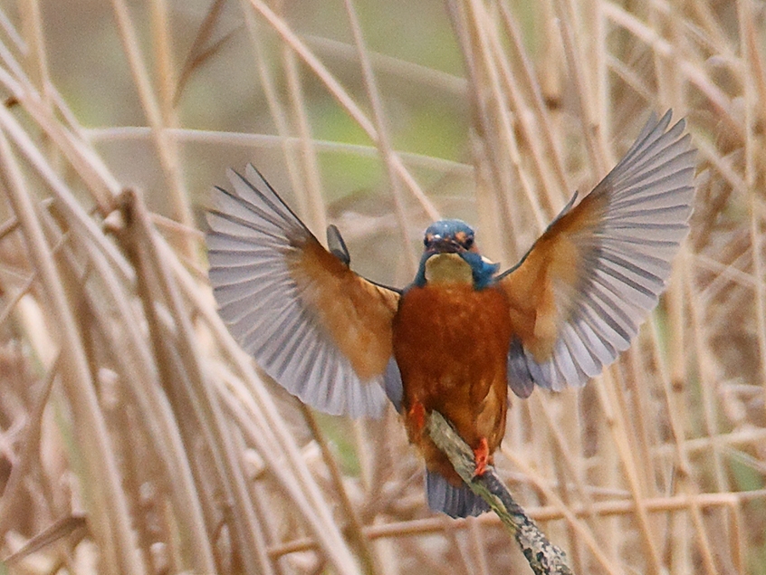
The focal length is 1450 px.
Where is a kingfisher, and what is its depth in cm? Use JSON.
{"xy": [453, 302], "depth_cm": 55.7}
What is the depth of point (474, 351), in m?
0.562
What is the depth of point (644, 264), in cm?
56.3
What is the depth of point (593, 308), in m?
0.581
